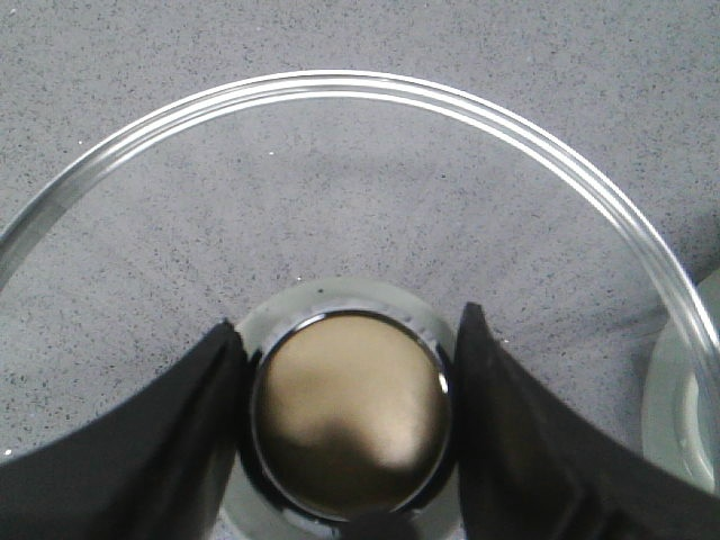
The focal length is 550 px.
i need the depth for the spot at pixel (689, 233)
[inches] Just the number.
14.7
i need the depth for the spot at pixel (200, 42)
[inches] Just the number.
16.8
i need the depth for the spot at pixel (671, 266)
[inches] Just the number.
6.8
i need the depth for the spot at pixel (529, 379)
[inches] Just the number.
3.7
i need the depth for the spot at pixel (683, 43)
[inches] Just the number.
16.9
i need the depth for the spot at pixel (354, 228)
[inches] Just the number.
14.8
